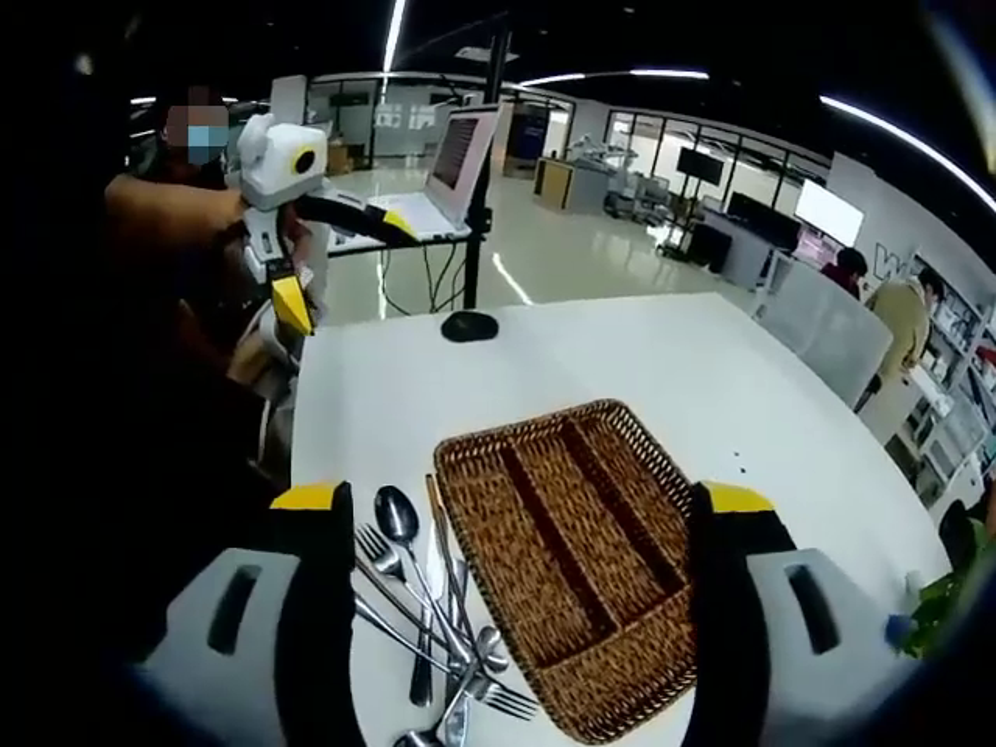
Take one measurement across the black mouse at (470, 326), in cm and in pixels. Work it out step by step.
Physical size ~ 10.2 cm
Endpoints: (441, 326), (498, 326)
Size in pixels = 498 - 441 = 57 px
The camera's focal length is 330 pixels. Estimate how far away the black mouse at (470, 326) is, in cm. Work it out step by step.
Depth = focal length * physical size / size in pixels = 330 * 10.2 / 57 = 59.1 cm
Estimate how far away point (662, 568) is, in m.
0.257
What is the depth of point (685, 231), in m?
4.197
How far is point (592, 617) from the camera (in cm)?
22.7
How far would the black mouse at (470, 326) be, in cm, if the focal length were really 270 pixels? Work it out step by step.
Depth = focal length * physical size / size in pixels = 270 * 10.2 / 57 = 48.3 cm
